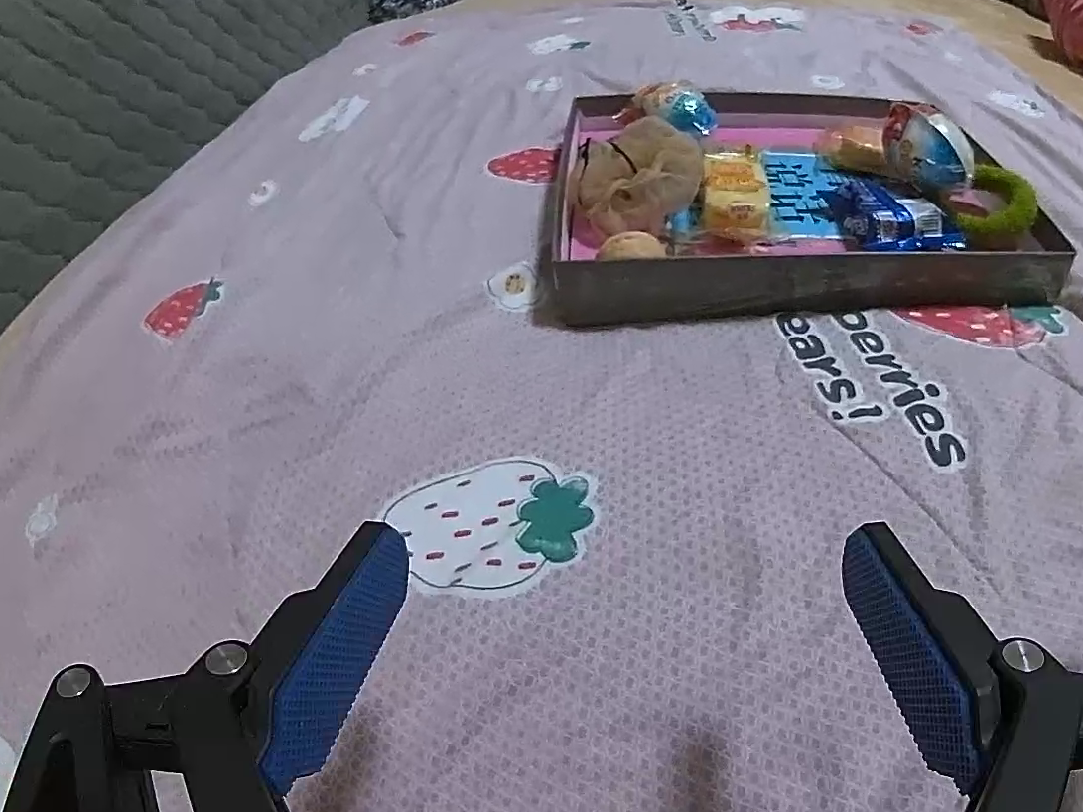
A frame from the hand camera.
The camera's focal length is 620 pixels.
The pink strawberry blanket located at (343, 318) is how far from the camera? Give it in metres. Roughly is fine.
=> I'd estimate 0.30 metres.
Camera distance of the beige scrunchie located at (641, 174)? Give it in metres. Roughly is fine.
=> 0.34 metres or so.
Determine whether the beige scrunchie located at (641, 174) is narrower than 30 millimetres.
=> no
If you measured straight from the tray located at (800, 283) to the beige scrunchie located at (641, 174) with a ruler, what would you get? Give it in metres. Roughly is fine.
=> 0.11 metres or so.
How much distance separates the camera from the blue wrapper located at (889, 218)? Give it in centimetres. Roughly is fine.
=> Roughly 32 centimetres.
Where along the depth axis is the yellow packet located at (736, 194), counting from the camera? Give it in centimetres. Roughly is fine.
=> The camera is 34 centimetres from the yellow packet located at (736, 194).
